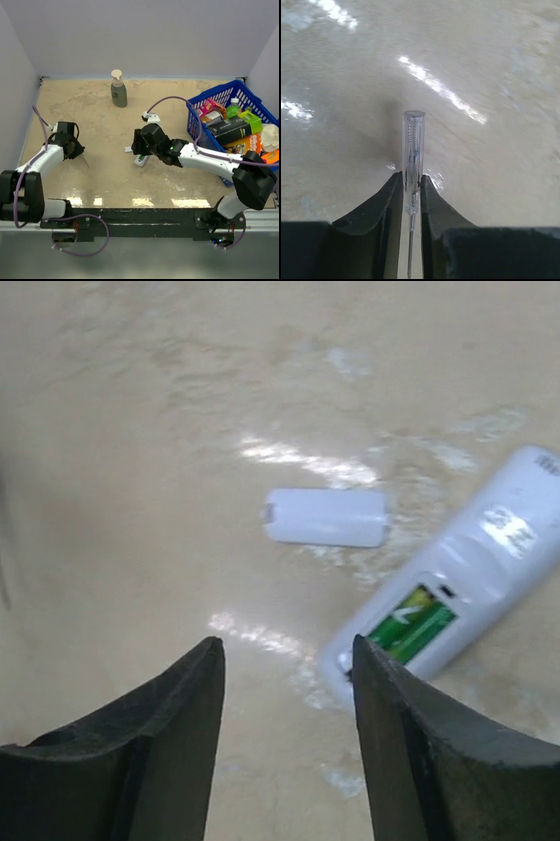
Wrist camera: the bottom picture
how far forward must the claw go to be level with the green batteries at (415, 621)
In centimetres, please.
Estimated 4.4 centimetres.
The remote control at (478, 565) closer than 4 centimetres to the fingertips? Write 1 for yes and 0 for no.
0
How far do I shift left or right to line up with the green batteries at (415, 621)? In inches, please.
2.2 inches to the right, more or less.
